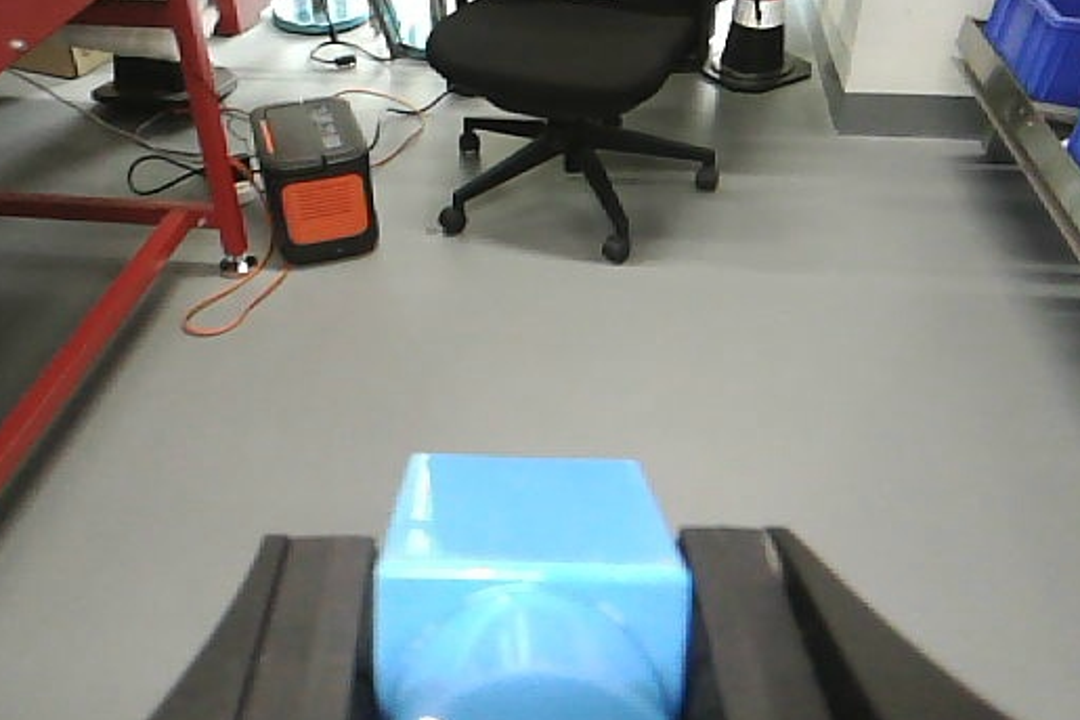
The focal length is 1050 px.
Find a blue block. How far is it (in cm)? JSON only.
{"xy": [529, 580], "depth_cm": 9.9}
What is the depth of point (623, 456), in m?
1.702
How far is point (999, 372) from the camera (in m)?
1.835
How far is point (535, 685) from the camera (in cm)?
8.9
